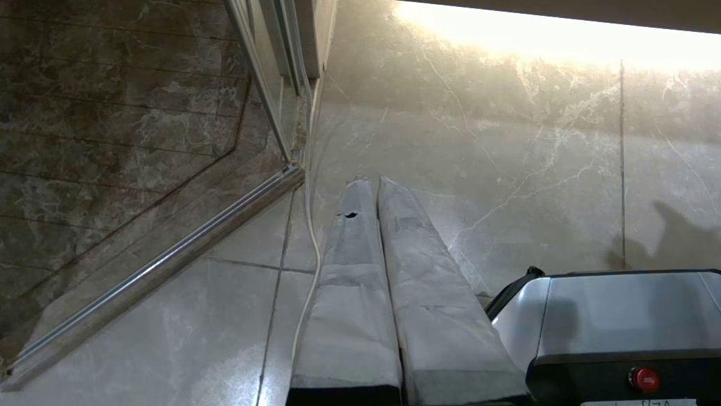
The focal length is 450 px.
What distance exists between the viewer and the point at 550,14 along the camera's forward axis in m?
0.671

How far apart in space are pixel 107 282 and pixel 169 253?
12.3 centimetres

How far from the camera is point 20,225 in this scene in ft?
2.551

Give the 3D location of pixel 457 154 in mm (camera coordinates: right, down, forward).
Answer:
(180, -89, 864)

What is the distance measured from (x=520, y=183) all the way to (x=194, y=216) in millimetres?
593

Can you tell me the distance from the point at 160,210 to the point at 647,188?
0.884m

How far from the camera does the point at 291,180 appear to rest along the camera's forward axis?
812 millimetres

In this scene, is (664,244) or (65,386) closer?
(65,386)

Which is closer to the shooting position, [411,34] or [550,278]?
[550,278]

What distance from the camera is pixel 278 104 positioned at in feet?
2.097

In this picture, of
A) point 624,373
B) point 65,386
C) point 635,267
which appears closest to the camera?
point 624,373

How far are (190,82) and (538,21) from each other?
0.683 m

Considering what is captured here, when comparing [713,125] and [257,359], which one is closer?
[257,359]

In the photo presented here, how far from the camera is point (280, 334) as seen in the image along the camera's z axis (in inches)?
29.95

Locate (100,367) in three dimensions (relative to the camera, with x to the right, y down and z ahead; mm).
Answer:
(-433, 275, 729)

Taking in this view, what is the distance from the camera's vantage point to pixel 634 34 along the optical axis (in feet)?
3.074

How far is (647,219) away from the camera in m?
0.843

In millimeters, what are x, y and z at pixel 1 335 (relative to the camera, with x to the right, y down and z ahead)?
(-604, 223, 728)

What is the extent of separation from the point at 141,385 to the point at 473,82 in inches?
31.90

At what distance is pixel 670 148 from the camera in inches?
34.73

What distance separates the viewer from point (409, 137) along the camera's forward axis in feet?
2.857

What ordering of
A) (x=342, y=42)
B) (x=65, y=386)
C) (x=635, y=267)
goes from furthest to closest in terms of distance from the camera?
(x=342, y=42) → (x=635, y=267) → (x=65, y=386)

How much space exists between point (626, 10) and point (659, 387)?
0.505 m
